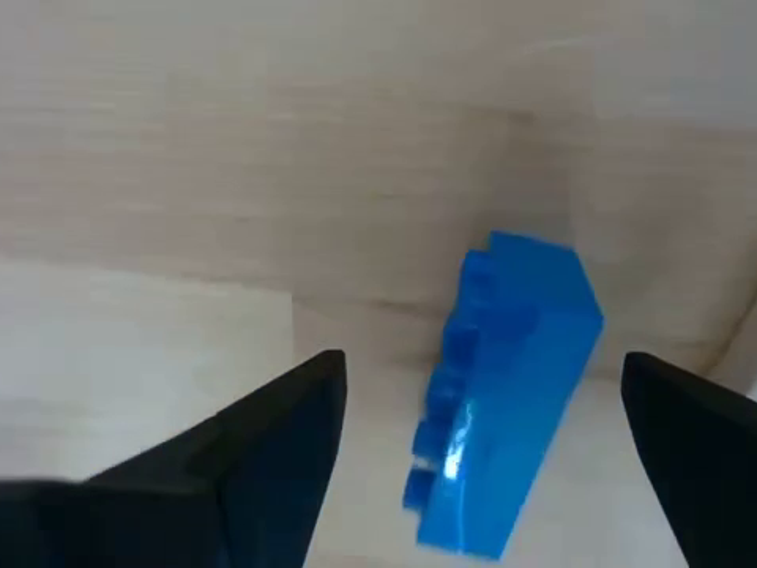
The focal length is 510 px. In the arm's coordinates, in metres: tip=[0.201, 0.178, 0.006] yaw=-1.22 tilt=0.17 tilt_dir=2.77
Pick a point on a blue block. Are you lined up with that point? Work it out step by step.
Blue block: at (507, 396)
Where the gripper would land: (489, 366)
Offset right in the image ≈ 0.004 m
Offset up in the image ≈ 0.007 m (as if seen from straight overhead; perspective puts the point's pixel below the landing spot)
Image right, in the arm's axes = (cos(yaw), sin(yaw)) = (cos(-1.22), sin(-1.22)) = (0.344, -0.939)
Image up, in the arm's axes = (-sin(yaw), cos(yaw)) = (0.939, 0.344)
Move = offset right * image right + offset up * image up = 0.004 * (0.344, -0.939) + 0.007 * (0.939, 0.344) = (0.008, -0.001) m
New position = tip + move = (0.201, 0.178) + (0.008, -0.001) = (0.209, 0.177) m
Distance to move = sqrt(0.008^2 + (-0.001)^2) = 0.008 m
Lined up (within 0.02 m)? 0.008 < 0.02, so yes
